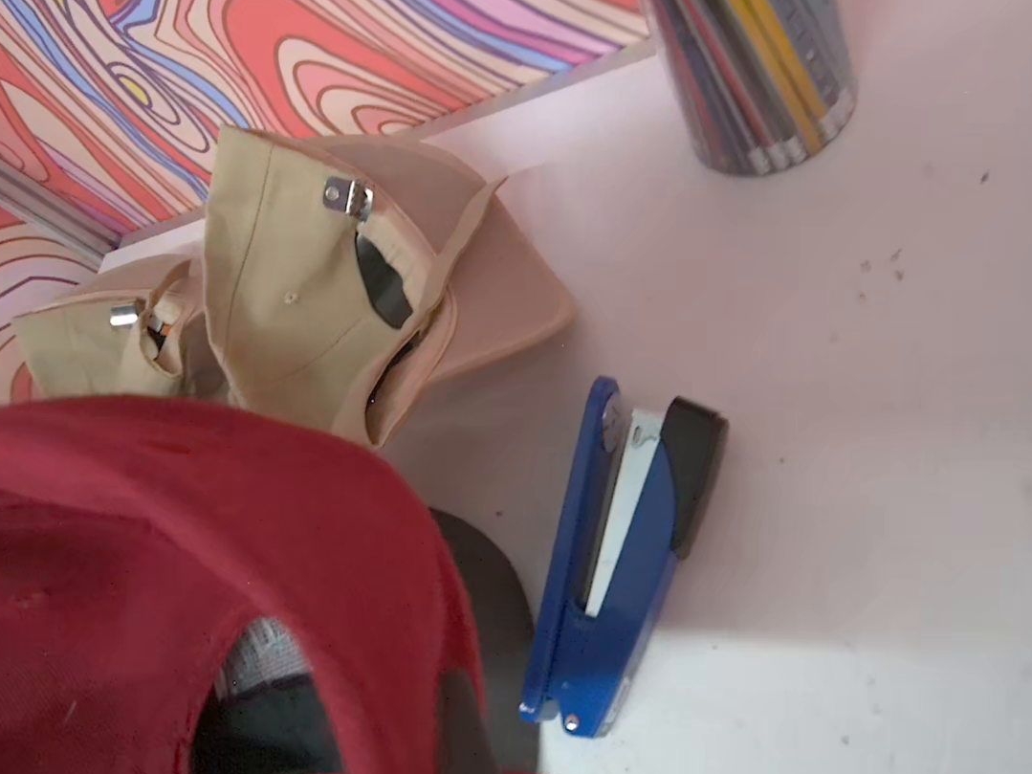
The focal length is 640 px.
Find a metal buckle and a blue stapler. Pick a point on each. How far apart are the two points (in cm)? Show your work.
Metal buckle: pixel (343, 193), depth ≈ 39.2 cm
Blue stapler: pixel (644, 469), depth ≈ 30.6 cm
Difference across the image ≈ 20.9 cm
Depth difference = 39.2 − 30.6 = 8.6 cm
Straight-line distance = √(difference across the image² + depth difference²) = √(20.9² + 8.6²) = 22.6 cm
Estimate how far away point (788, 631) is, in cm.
26.7
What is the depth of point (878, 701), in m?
0.242
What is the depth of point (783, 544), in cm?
28.1
